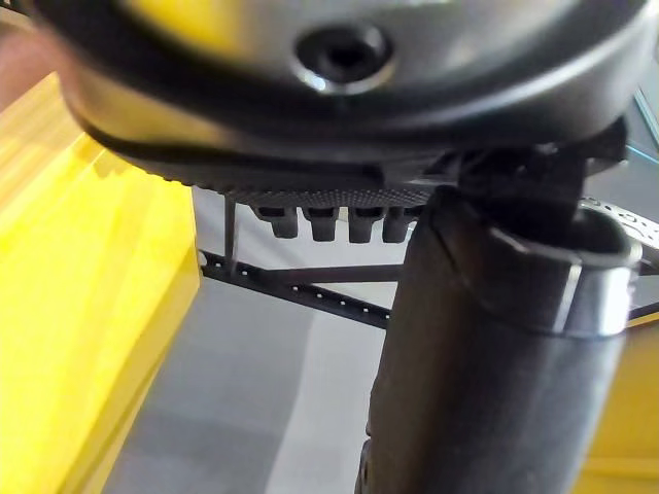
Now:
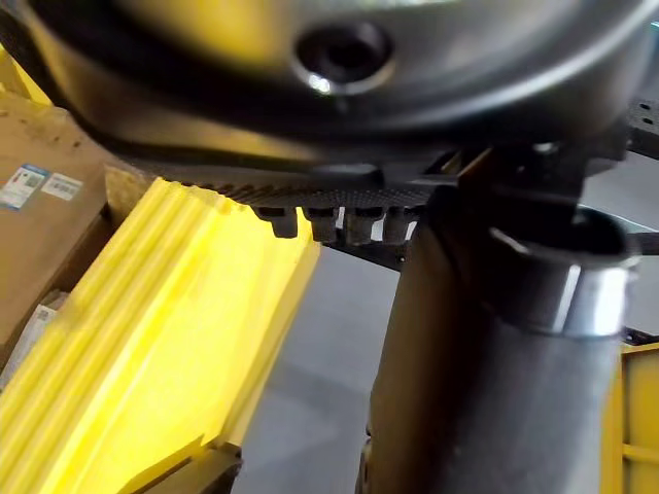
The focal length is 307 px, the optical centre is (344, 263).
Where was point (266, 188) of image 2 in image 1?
on the gripper
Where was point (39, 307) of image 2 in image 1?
out of view
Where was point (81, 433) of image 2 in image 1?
out of view
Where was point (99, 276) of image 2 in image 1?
out of view
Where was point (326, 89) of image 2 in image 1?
moved
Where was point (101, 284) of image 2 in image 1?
out of view
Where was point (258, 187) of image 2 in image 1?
on the gripper
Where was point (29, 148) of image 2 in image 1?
out of view
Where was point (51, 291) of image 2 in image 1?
out of view
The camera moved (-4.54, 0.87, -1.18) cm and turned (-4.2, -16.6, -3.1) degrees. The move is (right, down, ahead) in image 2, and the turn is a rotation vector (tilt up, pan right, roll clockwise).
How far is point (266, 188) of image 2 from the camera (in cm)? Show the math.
Same point in image 1: it moves with the camera, so can't triangulate
Depth by eye: about 7.0 cm
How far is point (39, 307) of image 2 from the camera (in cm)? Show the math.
Same point in image 1: out of view, so can't triangulate
Depth by eye: about 35.8 cm
